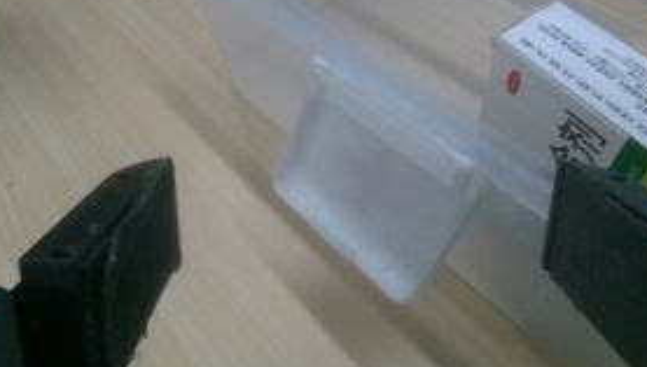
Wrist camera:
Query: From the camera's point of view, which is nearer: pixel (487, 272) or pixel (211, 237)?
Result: pixel (487, 272)
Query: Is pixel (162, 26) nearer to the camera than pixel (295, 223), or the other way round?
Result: pixel (295, 223)
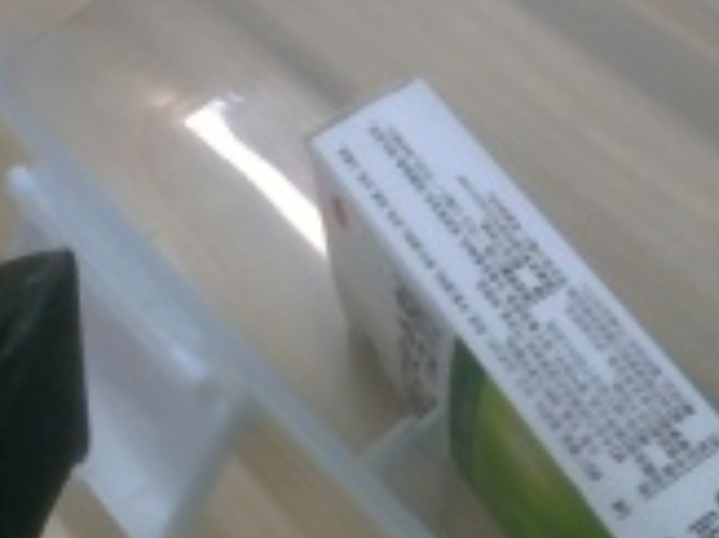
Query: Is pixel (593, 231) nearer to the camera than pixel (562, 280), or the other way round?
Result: pixel (562, 280)
